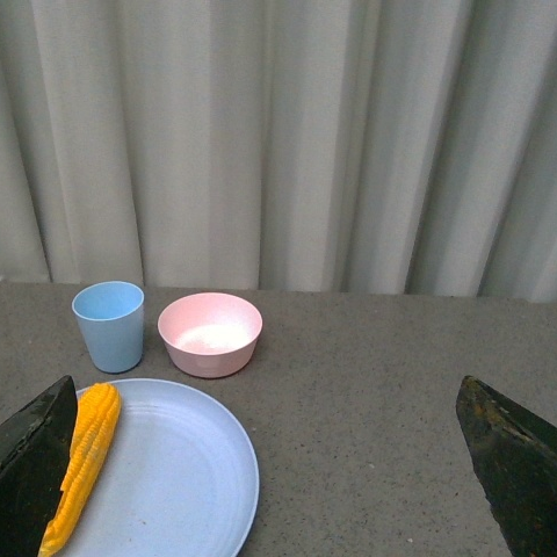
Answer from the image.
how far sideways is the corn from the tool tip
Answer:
left: 4.7 in
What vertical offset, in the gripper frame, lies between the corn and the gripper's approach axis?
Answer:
down: 9.5 in
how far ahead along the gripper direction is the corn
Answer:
around 9.3 in
